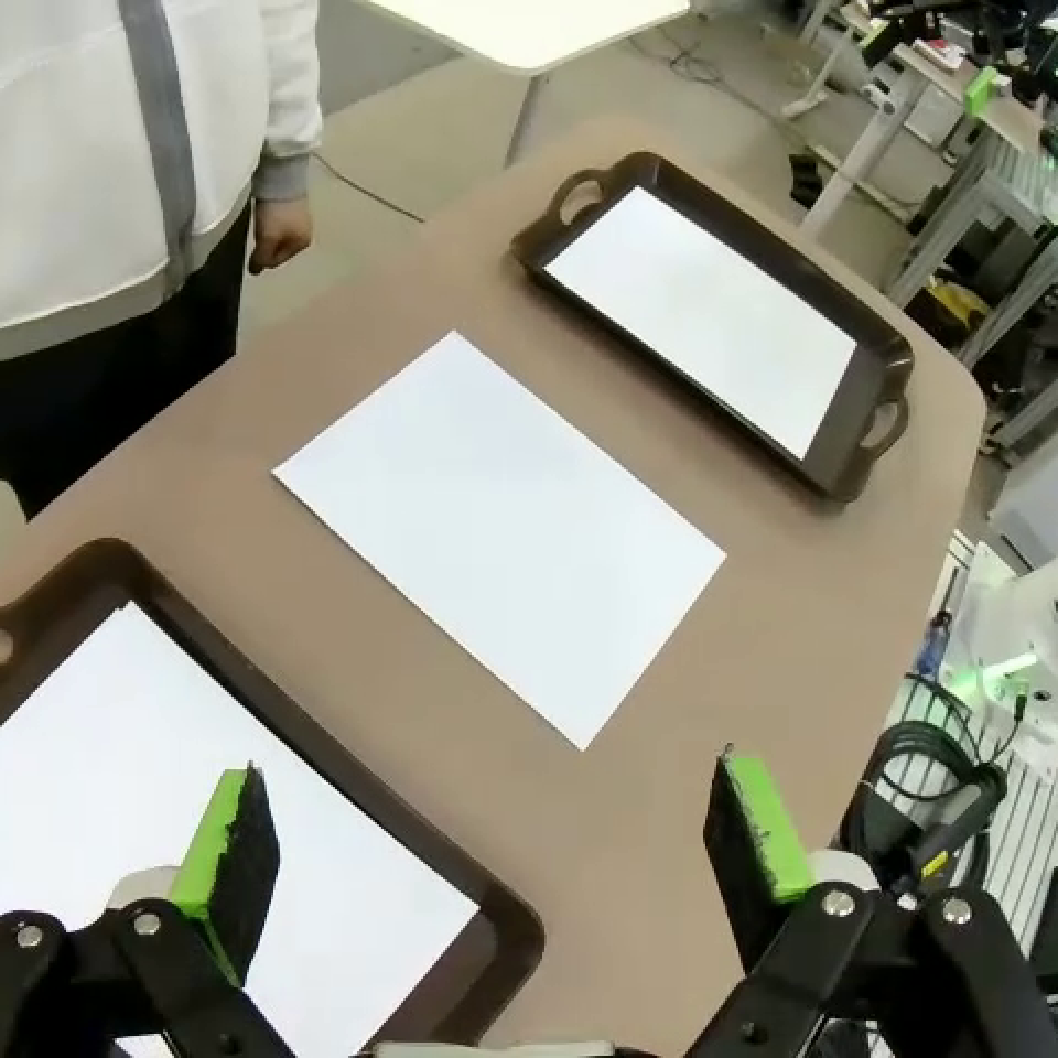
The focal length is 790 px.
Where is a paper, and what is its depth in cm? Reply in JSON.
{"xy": [543, 556], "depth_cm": 58.6}
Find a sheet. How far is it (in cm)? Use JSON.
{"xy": [91, 783], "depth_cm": 43.8}
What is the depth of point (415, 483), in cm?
59.0
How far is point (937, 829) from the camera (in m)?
0.64
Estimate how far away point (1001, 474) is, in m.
2.13
